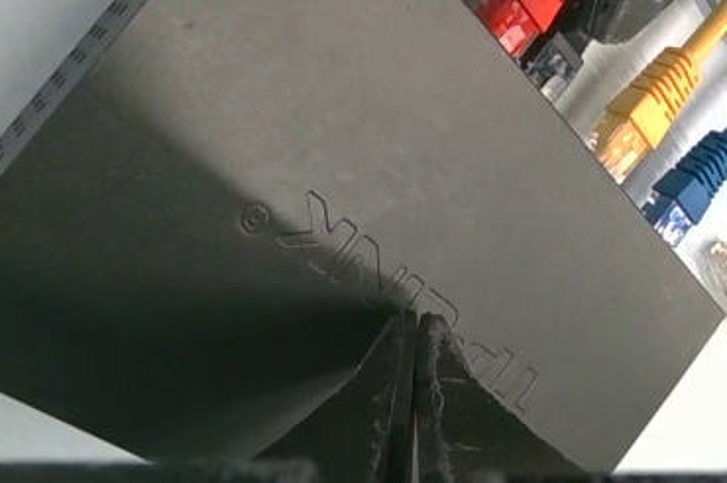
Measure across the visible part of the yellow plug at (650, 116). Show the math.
Actual span ≈ 1.4 cm
Opposite edges: (624, 91), (666, 131)
Apparent span = √((666 − 624)² + (131 − 91)²) = 58 px
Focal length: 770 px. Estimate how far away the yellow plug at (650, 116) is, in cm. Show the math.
Depth = focal length × actual span ÷ apparent span = 770 × 1.4 ÷ 58 = 18.6 cm
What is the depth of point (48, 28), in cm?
12.9
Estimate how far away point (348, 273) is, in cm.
14.5
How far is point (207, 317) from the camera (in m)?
0.133
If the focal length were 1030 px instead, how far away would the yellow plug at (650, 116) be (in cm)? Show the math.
Depth = focal length × actual span ÷ apparent span = 1030 × 1.4 ÷ 58 = 24.9 cm
